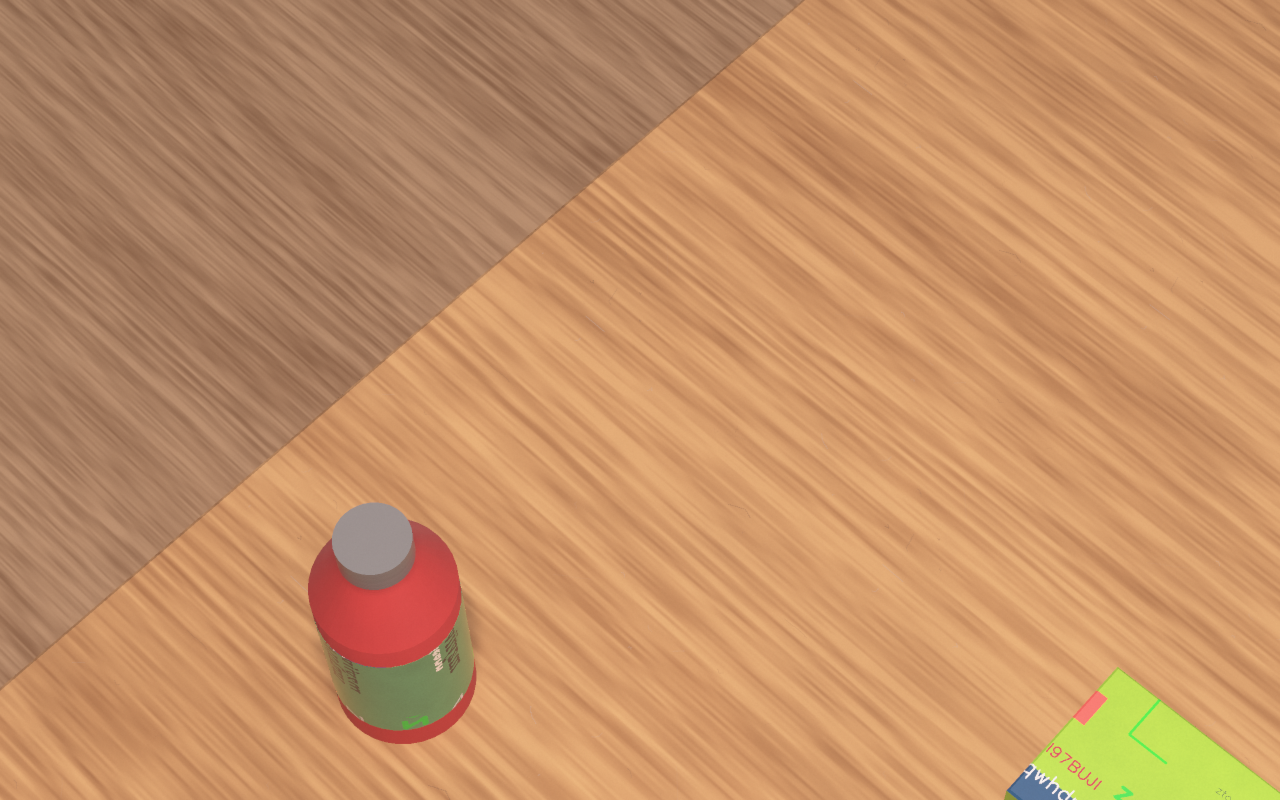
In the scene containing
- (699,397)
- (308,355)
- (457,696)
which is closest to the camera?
(457,696)

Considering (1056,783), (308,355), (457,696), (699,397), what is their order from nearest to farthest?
(1056,783) → (457,696) → (699,397) → (308,355)

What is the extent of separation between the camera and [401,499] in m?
1.161

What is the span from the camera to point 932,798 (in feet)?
3.578

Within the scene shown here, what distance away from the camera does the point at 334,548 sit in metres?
1.005

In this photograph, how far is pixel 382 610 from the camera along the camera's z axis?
1.018m

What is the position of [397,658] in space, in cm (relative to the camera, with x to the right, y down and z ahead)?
(-9.2, 9.8, 103.3)

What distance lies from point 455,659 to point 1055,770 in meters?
0.279

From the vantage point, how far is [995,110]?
1253 millimetres

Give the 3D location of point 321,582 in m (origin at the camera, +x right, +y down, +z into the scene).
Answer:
(-0.121, 0.069, 1.031)

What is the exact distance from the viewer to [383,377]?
3.907ft

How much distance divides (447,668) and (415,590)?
5.6 centimetres

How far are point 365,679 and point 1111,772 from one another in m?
0.310

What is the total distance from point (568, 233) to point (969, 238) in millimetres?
180

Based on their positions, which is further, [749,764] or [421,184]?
[421,184]

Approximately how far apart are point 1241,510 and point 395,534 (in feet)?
1.227

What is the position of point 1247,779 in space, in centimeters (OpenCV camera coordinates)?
(19.7, 12.3, 88.0)

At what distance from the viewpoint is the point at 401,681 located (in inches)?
41.41

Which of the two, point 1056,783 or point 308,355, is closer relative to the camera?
point 1056,783

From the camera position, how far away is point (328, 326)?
76.41 inches

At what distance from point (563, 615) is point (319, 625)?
5.28 inches

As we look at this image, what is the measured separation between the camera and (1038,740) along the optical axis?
3.614 ft
